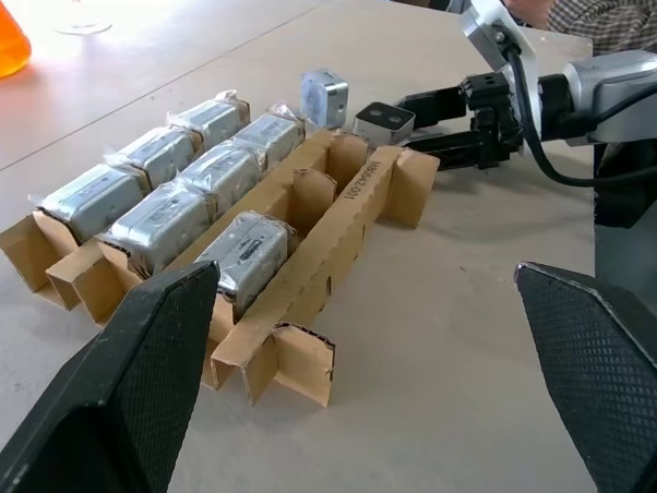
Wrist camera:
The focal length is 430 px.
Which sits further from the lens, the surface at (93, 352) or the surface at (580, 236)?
the surface at (580, 236)
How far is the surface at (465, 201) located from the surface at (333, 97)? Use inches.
Straight line: 5 in.
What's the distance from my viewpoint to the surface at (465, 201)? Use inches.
Estimated at 12 in.
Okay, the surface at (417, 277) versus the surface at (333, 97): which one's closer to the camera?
It's the surface at (417, 277).
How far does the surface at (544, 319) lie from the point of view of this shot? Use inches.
It's about 4 in away.
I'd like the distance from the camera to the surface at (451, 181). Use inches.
13 in.
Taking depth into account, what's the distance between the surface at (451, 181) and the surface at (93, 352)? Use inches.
Straight line: 12 in.
